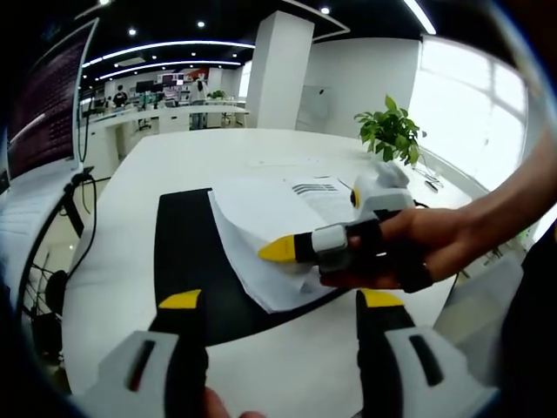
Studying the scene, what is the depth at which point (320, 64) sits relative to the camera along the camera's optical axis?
2722mm

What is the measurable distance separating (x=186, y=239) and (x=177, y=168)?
0.981 ft

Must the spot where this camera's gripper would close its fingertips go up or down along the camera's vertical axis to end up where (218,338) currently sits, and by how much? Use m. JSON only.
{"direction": "down", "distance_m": 0.079}

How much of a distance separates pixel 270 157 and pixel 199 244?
449 millimetres

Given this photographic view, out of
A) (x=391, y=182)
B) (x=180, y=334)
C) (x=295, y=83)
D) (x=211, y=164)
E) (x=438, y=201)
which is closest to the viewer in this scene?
(x=180, y=334)

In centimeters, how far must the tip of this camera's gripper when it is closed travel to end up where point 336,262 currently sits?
8.2

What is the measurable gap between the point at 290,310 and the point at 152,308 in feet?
0.556

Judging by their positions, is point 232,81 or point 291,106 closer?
point 291,106

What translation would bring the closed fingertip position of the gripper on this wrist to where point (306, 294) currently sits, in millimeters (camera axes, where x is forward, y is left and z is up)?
(97, -29, -49)

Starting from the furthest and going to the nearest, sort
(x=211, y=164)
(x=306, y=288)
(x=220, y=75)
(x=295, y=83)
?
(x=220, y=75), (x=295, y=83), (x=211, y=164), (x=306, y=288)

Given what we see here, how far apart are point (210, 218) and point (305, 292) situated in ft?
0.672

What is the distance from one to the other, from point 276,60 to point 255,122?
109.6 cm

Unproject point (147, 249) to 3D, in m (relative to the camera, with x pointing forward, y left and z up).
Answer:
(0.224, 0.205, -0.062)

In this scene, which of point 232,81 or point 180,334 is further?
point 232,81

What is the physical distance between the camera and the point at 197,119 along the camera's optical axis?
3770mm

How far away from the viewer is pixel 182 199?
0.343 meters

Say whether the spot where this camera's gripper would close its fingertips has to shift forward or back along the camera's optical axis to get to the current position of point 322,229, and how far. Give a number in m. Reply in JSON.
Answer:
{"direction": "forward", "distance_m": 0.063}

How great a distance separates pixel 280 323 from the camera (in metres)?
0.180

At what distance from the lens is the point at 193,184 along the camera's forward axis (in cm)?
40.0

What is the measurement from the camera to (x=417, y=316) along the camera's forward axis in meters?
0.187

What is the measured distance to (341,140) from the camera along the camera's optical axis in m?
1.224

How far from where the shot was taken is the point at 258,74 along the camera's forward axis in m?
2.330

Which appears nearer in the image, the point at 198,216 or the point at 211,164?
the point at 198,216

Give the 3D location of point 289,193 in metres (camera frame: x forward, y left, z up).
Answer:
(0.409, -0.019, 0.034)

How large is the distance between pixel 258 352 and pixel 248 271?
0.109m

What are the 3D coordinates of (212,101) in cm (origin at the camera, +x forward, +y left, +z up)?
(387.2, 173.4, 274.4)

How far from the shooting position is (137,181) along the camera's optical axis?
376mm
